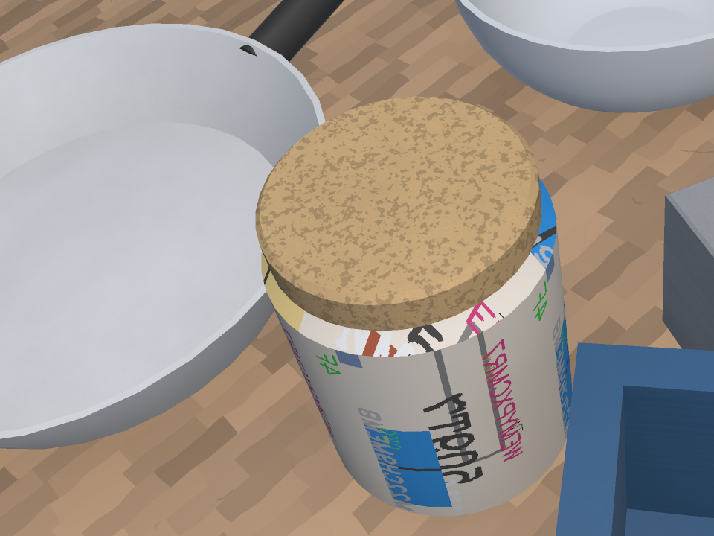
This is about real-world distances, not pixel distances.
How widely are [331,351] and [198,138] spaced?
9.84 inches

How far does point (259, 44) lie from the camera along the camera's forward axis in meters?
0.468

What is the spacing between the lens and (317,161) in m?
0.295

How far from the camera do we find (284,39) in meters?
0.473

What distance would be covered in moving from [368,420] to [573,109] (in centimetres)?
22.2

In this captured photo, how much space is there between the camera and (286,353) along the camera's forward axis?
0.403 m

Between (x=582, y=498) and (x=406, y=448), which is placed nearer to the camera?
(x=582, y=498)

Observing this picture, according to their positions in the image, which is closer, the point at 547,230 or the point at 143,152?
the point at 547,230

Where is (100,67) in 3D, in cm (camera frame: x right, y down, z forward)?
(-13.0, -10.2, 50.9)

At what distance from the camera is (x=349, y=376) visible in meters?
0.282

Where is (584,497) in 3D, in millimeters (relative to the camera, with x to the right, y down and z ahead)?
(58, 58, 255)

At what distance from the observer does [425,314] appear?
0.260m

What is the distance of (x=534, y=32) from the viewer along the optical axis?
19.15 inches

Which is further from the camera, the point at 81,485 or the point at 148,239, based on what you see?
the point at 148,239

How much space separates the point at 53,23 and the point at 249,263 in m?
0.265

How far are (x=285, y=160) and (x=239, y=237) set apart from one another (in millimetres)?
152

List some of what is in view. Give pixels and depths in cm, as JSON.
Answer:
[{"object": "jar", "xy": [423, 300], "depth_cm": 25.6}]

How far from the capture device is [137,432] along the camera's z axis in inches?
15.47
